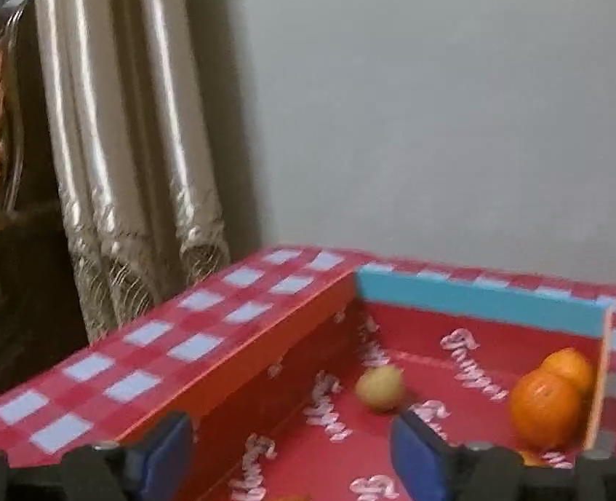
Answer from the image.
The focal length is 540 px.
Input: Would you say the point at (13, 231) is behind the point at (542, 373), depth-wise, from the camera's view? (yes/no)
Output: Yes.
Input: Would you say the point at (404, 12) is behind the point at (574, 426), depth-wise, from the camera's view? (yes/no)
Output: Yes.
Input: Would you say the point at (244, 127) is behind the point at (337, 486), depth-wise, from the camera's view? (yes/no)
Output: Yes.
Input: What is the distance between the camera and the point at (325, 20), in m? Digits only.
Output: 0.551
